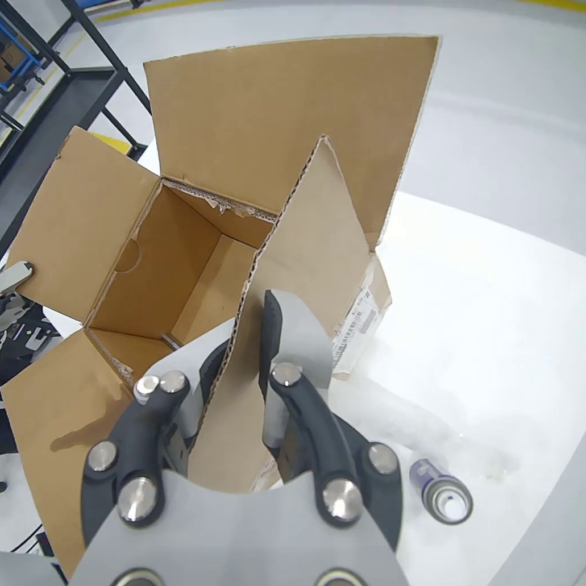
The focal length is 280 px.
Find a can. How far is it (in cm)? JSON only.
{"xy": [446, 497], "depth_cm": 24.7}
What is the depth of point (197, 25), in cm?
200.0
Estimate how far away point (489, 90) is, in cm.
108.3
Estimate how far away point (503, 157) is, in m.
0.99
